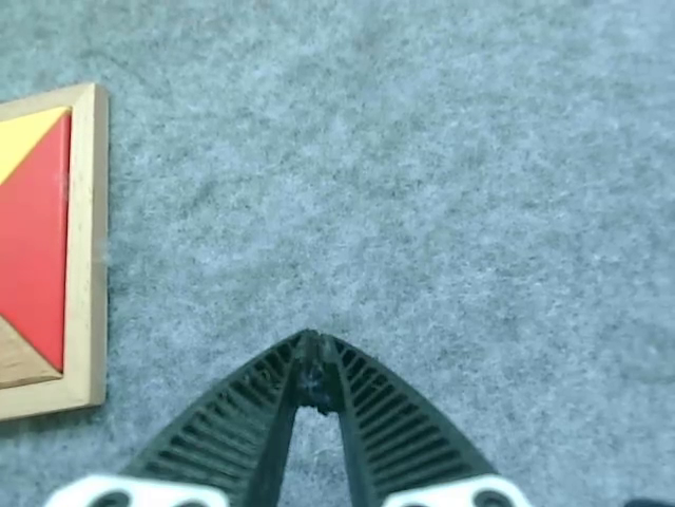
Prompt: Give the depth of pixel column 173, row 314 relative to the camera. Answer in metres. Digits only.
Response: 0.159

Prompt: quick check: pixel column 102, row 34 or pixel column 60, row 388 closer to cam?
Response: pixel column 60, row 388

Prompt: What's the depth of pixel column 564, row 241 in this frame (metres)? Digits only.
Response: 0.145

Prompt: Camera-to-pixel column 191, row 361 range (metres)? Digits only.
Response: 0.153

